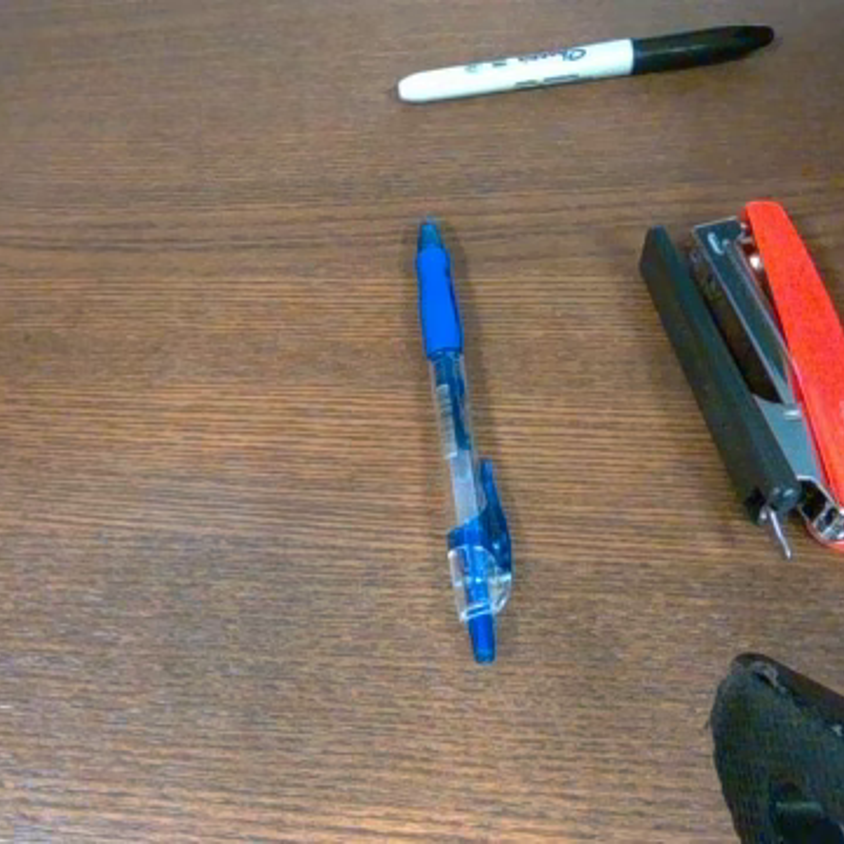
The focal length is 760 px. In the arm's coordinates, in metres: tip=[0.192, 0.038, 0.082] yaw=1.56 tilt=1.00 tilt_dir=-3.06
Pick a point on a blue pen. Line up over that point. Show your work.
Blue pen: pixel (479, 549)
Spot straight below the gripper: (408, 778)
Gap right in the picture ≈ 0.020 m
Gap up in the picture ≈ 0.052 m
Picture right, in the arm's axes = (cos(yaw), sin(yaw)) = (cos(1.56), sin(1.56)) = (0.011, 1.000)
Picture up, in the arm's axes = (-sin(yaw), cos(yaw)) = (-1.000, 0.011)
Move = gap right × picture right + gap up × picture up = 0.020 × (0.011, 1.000) + 0.052 × (-1.000, 0.011) = (-0.052, 0.021) m
Target = tip + move = (0.192, 0.038) + (-0.052, 0.021) = (0.140, 0.059) m
Length of the move = √((-0.052)² + 0.021²) = 0.056 m
Lined up before moving (within 0.02 m)? 0.056 ≥ 0.02, so no
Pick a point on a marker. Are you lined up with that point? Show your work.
Marker: pixel (624, 57)
Spot straight below the gripper: (408, 778)
Gap right in the picture ≈ 0.088 m
Gap up in the picture ≈ 0.241 m
Picture right, in the arm's axes = (cos(yaw), sin(yaw)) = (cos(1.56), sin(1.56)) = (0.011, 1.000)
Picture up, in the arm's axes = (-sin(yaw), cos(yaw)) = (-1.000, 0.011)
Move = gap right × picture right + gap up × picture up = 0.088 × (0.011, 1.000) + 0.241 × (-1.000, 0.011) = (-0.240, 0.091) m
Target = tip + move = (0.192, 0.038) + (-0.240, 0.091) = (-0.048, 0.129) m
Length of the move = √((-0.240)² + 0.091²) = 0.257 m
Lined up (within 0.02 m)? 0.257 ≥ 0.02, so no
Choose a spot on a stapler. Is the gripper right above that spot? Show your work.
Stapler: pixel (744, 305)
Spot straight below the gripper: (408, 778)
Gap right in the picture ≈ 0.097 m
Gap up in the picture ≈ 0.115 m
Picture right, in the arm's axes = (cos(yaw), sin(yaw)) = (cos(1.56), sin(1.56)) = (0.011, 1.000)
Picture up, in the arm's axes = (-sin(yaw), cos(yaw)) = (-1.000, 0.011)
Move = gap right × picture right + gap up × picture up = 0.097 × (0.011, 1.000) + 0.115 × (-1.000, 0.011) = (-0.114, 0.098) m
Target = tip + move = (0.192, 0.038) + (-0.114, 0.098) = (0.078, 0.136) m
Length of the move = √((-0.114)² + 0.098²) = 0.150 m
Lined up (within 0.02 m)? 0.150 ≥ 0.02, so no
